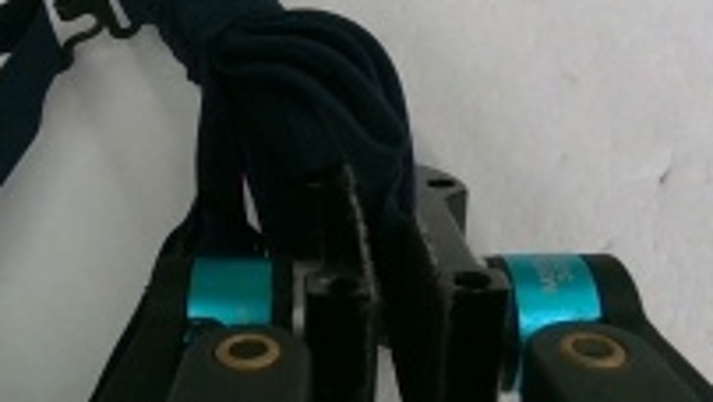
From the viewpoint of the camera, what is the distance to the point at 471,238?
0.127 m

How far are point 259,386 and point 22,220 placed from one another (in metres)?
0.071

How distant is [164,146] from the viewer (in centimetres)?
12.2

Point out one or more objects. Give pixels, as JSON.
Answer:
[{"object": "bow tie", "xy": [287, 79]}]

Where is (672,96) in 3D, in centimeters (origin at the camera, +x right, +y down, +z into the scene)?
(5.5, -1.8, 14.0)

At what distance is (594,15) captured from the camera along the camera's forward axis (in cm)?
14.6

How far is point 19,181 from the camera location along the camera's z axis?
0.118 meters

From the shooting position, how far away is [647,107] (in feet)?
0.457

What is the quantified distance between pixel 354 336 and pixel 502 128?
67 mm

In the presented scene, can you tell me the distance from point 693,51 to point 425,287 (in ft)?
0.285

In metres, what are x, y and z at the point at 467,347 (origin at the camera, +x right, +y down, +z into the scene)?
(0.011, 0.015, 0.080)

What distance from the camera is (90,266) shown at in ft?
0.414

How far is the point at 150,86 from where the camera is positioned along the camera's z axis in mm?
128

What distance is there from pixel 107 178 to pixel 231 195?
2.0cm

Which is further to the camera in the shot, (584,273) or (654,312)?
(654,312)

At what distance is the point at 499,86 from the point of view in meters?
0.140

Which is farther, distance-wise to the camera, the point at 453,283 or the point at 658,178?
the point at 658,178
